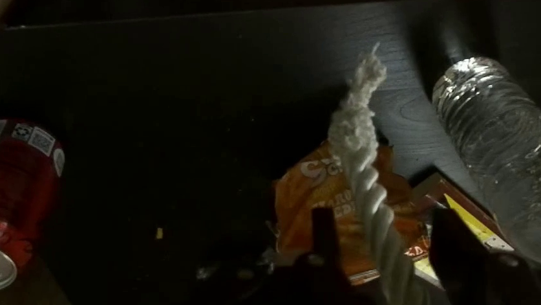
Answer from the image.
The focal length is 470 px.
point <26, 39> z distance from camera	34.3 cm
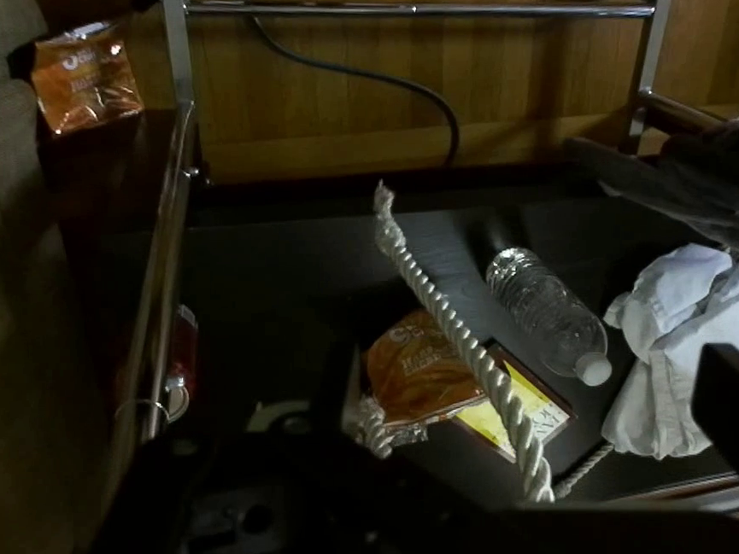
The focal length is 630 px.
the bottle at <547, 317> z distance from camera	56.5 cm
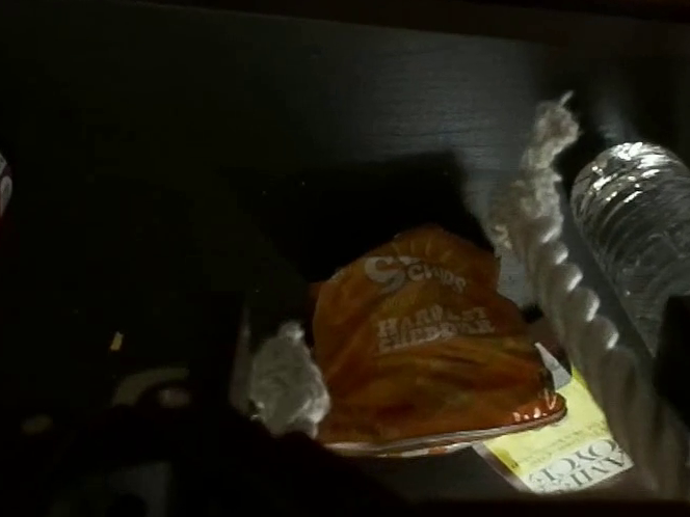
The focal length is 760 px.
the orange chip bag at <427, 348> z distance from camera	38.2 cm
